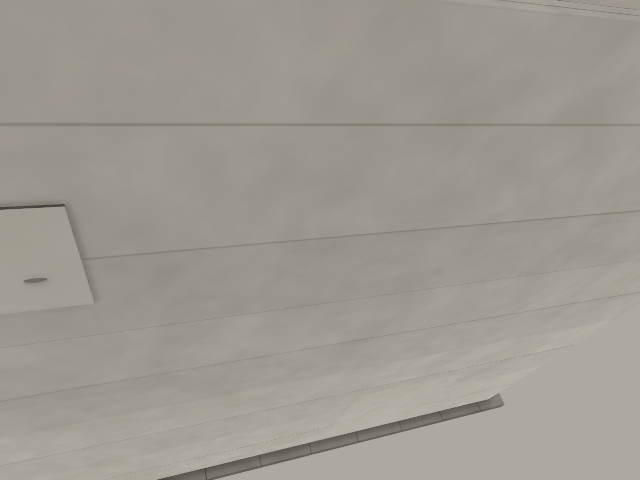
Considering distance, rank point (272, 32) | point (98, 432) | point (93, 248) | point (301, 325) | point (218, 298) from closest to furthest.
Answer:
1. point (272, 32)
2. point (93, 248)
3. point (218, 298)
4. point (301, 325)
5. point (98, 432)

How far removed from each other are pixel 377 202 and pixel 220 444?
5.732 feet

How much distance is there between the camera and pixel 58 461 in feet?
5.663

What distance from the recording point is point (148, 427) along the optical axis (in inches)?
66.13

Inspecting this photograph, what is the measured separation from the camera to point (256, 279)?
102.1cm

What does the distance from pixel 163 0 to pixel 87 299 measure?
62.1 centimetres

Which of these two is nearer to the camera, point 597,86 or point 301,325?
point 597,86

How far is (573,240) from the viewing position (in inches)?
51.75

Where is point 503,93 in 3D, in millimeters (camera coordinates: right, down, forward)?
(296, -236, 747)

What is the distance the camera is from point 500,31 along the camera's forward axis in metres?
0.644

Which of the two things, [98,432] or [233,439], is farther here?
[233,439]

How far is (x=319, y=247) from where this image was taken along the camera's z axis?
38.66 inches

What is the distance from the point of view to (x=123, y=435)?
5.507 ft

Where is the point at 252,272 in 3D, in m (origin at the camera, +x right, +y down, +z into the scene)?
(-0.144, 0.070, 0.993)

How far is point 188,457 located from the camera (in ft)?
7.307

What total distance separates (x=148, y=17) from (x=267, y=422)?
1.902 meters

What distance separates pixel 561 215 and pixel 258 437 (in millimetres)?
1766

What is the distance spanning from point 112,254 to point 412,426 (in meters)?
2.593

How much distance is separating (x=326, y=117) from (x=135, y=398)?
113.6cm

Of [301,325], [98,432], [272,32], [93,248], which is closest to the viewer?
[272,32]

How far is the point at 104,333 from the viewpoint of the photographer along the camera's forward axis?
103.8cm

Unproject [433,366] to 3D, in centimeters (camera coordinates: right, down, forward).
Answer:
(50.2, 56.0, 205.2)
